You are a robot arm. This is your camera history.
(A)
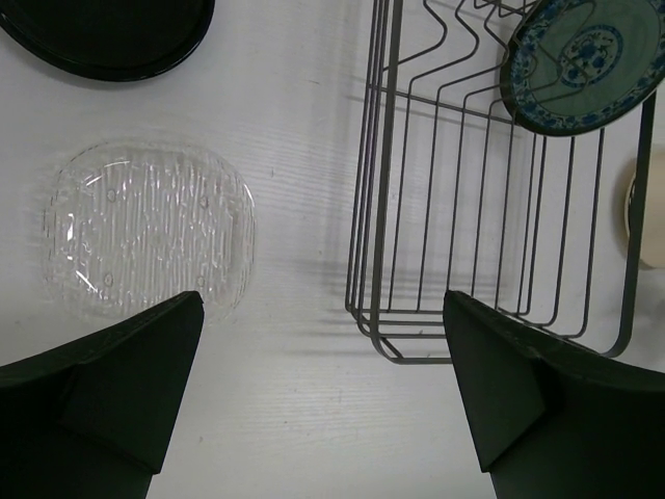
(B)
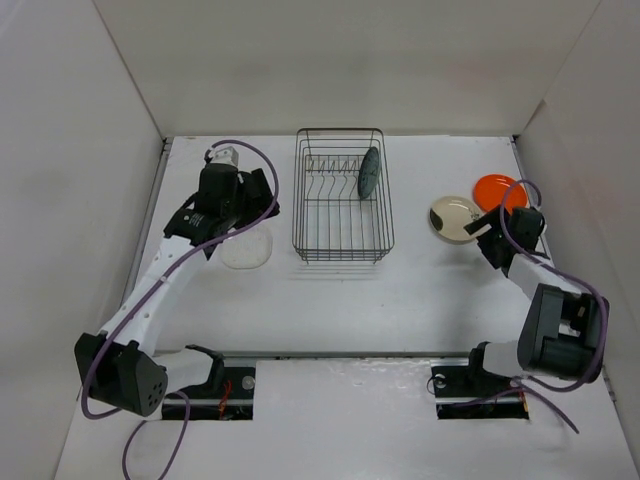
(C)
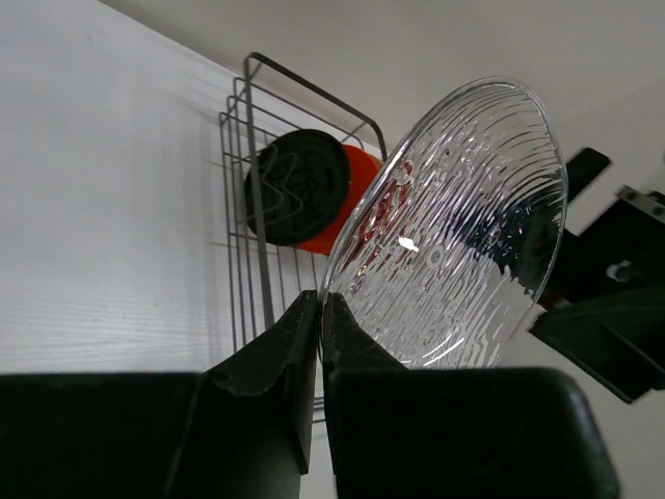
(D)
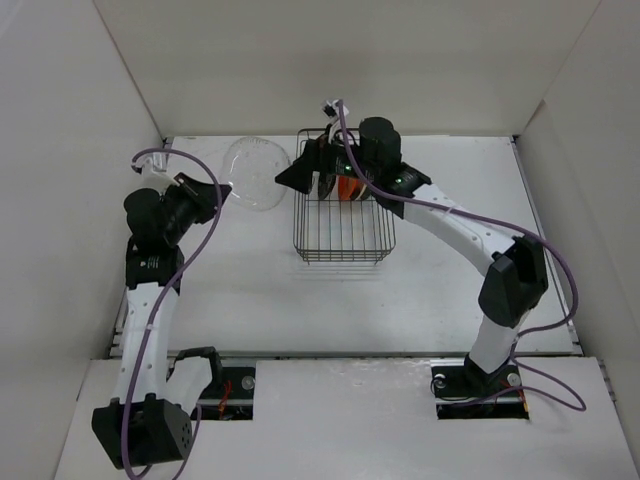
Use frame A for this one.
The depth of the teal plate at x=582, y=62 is 352 mm.
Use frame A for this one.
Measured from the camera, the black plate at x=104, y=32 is 280 mm away.
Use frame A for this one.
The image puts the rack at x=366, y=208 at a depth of 368 mm.
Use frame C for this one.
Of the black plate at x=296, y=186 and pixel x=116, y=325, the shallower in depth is pixel x=116, y=325.
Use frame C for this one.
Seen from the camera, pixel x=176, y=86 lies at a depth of 504 mm.
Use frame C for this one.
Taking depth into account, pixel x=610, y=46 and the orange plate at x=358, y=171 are 515 mm apart.
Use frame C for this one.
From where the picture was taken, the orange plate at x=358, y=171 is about 503 mm away.
